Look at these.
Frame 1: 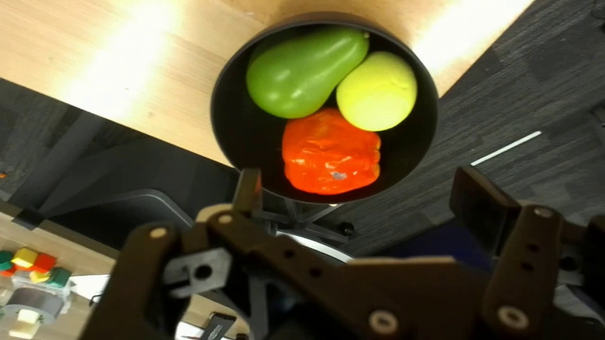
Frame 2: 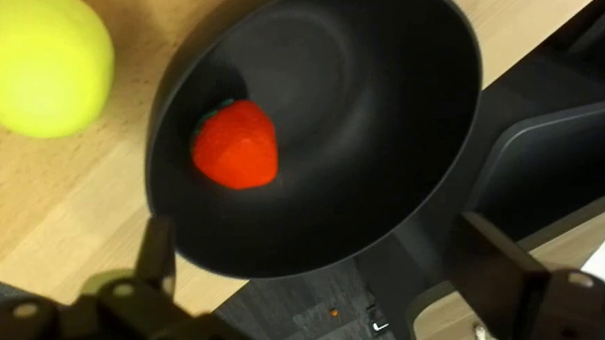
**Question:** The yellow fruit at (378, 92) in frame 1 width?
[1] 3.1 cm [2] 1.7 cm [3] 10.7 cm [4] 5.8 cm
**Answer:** 4

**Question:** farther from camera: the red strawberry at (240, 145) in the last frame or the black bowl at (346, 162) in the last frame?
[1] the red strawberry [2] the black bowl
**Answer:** 2

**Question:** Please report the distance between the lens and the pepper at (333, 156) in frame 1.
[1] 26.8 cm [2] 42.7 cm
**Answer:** 1

